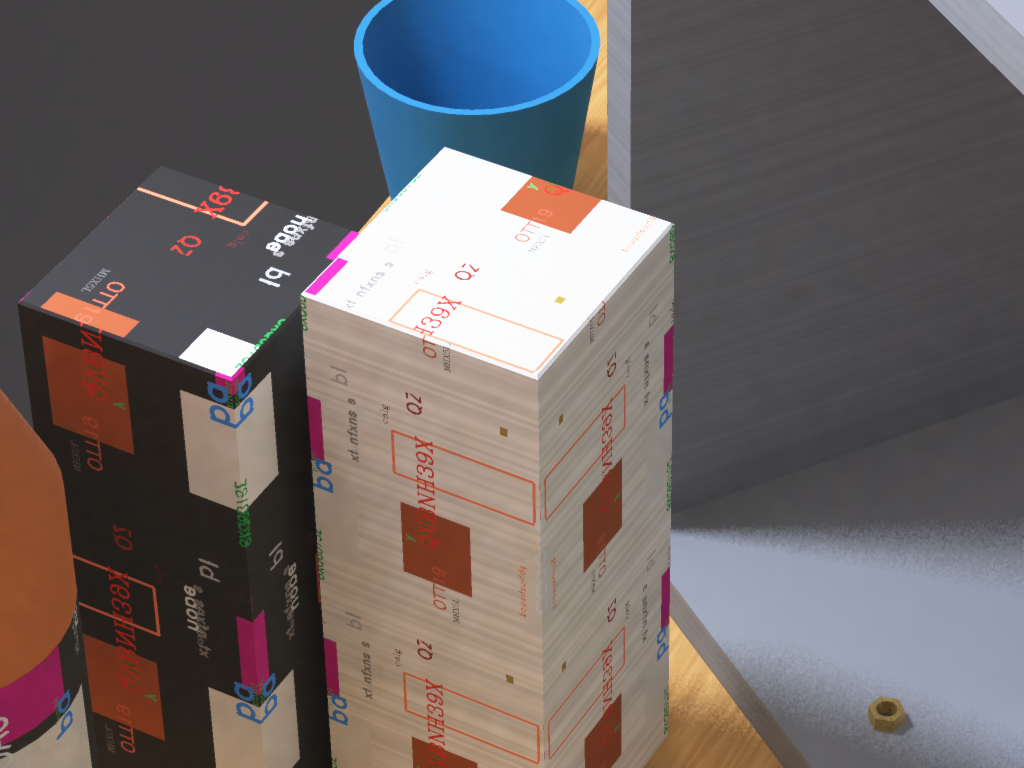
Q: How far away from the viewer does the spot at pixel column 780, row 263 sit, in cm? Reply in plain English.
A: Its depth is about 117.1cm.
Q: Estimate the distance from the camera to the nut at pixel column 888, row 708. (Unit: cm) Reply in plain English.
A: 114.6cm from the camera.
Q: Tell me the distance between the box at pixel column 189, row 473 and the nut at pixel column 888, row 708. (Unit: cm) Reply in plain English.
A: Approximately 23.6cm.
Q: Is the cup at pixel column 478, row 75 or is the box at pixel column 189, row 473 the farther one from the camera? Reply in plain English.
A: the cup
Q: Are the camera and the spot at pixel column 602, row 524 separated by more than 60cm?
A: yes
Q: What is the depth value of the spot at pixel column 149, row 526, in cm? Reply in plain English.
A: Looks like 107.0cm.
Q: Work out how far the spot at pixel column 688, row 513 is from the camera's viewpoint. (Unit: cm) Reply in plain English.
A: Estimated at 121.7cm.
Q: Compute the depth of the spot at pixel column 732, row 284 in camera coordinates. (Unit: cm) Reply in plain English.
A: Roughly 116.7cm from the viewpoint.
